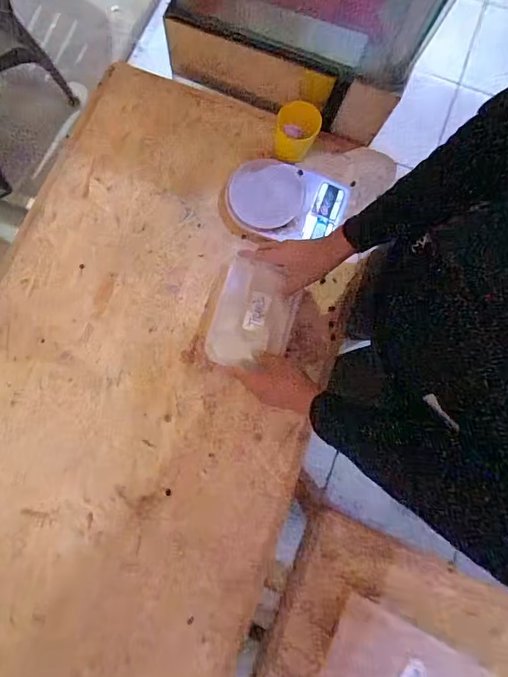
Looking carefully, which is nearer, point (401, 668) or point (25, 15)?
point (401, 668)

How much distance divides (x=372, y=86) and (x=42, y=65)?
1162mm

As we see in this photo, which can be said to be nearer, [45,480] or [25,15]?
[45,480]

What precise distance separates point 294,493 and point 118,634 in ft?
1.038

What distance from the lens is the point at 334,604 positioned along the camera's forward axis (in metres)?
0.704

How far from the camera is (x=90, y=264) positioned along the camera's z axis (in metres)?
0.708

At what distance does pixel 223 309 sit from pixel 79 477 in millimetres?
342

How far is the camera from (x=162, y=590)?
2.286ft

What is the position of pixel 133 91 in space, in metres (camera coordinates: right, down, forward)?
(-0.226, -0.469, 0.719)

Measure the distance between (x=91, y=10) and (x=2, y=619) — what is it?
6.438ft

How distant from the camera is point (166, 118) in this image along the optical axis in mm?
728

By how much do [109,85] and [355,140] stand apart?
0.474 metres

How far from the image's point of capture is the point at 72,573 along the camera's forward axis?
67.5 centimetres

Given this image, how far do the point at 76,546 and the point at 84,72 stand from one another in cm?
153.2

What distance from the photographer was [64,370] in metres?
0.695

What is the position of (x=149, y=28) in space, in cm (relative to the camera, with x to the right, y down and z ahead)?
(-39.1, -117.4, 139.6)

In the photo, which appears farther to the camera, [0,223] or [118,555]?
[0,223]

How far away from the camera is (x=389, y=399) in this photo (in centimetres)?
55.7

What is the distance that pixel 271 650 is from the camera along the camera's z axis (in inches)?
27.89

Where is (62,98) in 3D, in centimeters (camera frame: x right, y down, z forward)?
(-67.6, -85.3, 132.4)

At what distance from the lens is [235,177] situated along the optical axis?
69.1 cm
